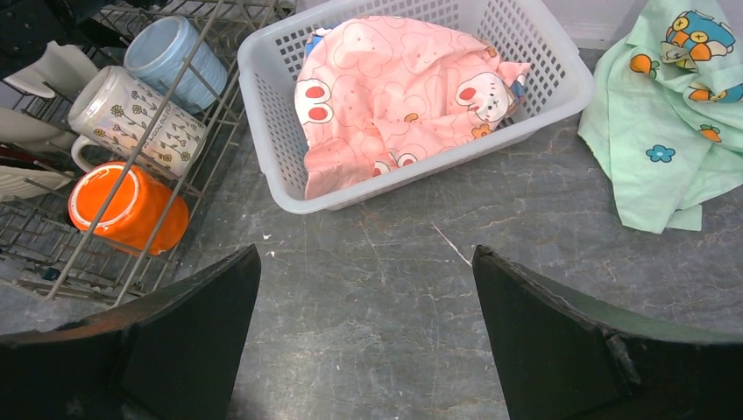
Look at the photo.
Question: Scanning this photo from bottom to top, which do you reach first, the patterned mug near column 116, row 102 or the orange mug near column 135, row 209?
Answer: the orange mug

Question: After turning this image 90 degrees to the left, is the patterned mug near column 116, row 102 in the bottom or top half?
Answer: bottom

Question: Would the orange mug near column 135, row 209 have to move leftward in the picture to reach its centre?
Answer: no

